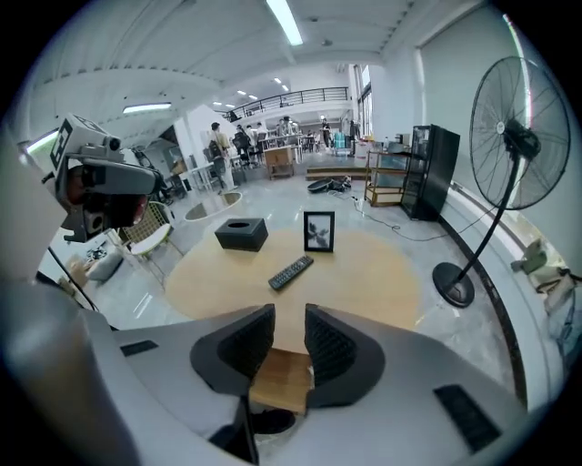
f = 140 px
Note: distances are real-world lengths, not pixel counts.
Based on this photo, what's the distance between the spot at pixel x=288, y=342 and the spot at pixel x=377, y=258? 0.41 m
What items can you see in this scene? Table, remote, dark box, picture frame, standing fan, chair, shelf, ceiling lights
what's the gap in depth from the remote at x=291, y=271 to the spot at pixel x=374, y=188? 1.11 m
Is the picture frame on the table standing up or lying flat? Standing up
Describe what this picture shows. A gripper faces a round wooden table holding a remote, a dark box and a framed picture, in a bright, open workspace with a large standing fan on the right.
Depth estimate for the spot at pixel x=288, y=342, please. 0.29 m
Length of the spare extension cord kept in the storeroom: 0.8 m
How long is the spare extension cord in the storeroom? The spare extension cord is 0.8 m long.
